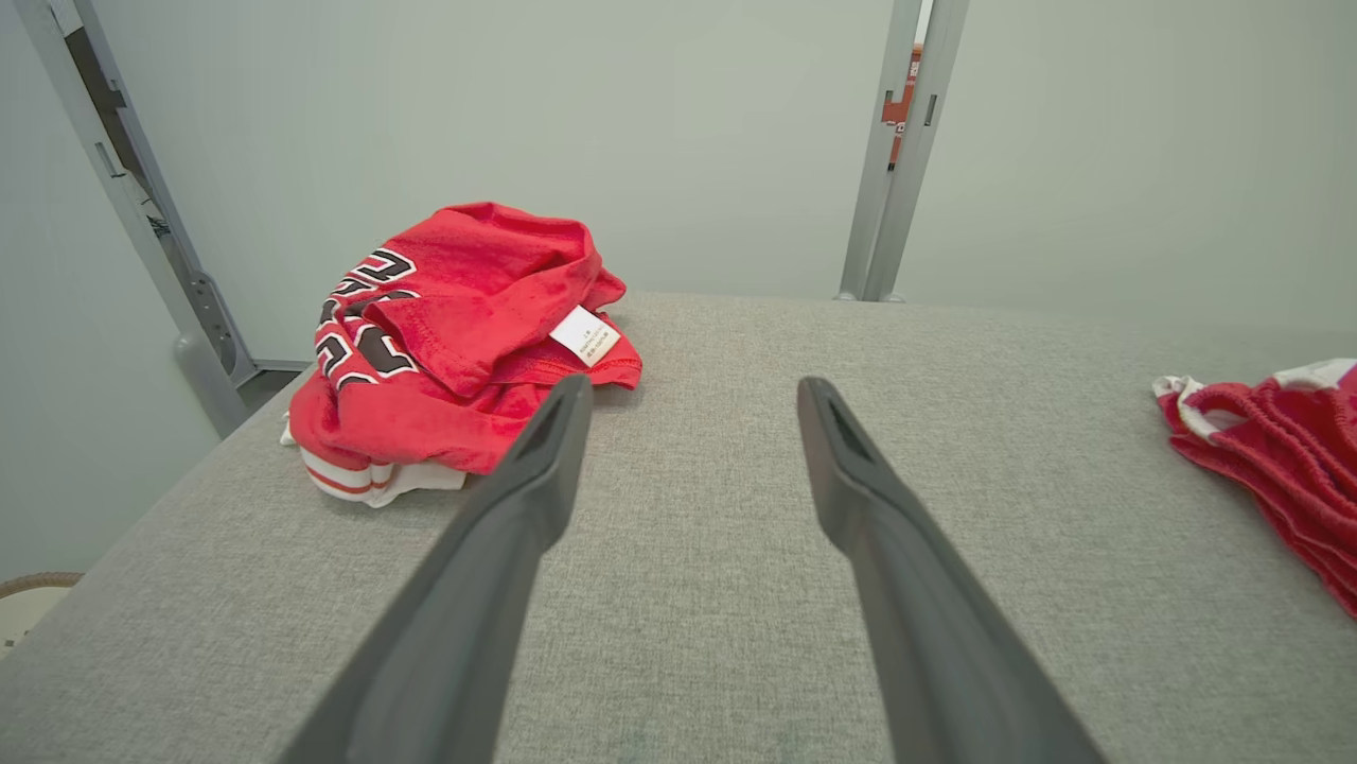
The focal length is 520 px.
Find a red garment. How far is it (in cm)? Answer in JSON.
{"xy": [445, 364], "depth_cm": 26.3}
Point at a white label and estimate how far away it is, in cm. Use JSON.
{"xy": [581, 332], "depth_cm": 29.2}
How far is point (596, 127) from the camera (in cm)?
63.5
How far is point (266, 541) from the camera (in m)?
0.224
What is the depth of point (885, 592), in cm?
6.7
